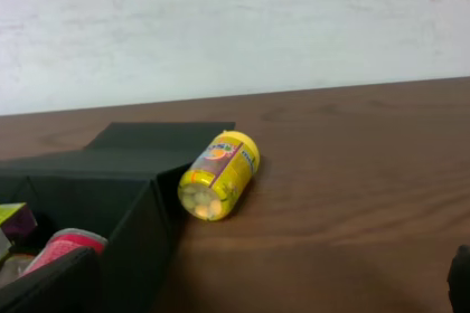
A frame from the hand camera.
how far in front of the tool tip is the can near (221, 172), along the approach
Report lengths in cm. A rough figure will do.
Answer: 23 centimeters
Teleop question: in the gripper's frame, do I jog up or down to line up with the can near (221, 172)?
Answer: down
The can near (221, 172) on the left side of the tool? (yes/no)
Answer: yes
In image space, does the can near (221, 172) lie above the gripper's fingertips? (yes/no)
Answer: yes
